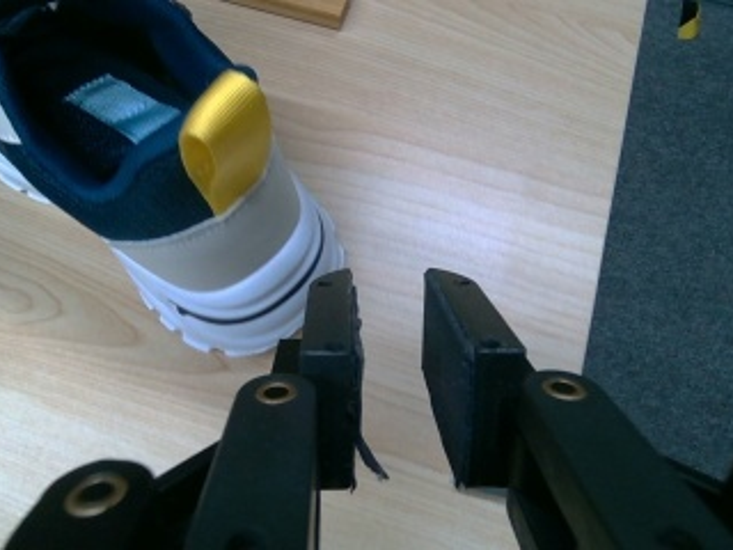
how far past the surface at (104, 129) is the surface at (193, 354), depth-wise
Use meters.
about 0.035 metres
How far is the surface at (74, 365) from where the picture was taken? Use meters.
about 0.200 metres
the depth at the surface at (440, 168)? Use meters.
about 0.239 metres
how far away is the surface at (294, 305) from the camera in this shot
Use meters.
about 0.187 metres
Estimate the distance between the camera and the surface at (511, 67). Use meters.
about 0.261 metres
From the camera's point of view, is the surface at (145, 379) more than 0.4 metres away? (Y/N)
N
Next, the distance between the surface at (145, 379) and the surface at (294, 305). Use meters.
about 0.072 metres
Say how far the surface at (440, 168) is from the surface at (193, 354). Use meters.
about 0.140 metres
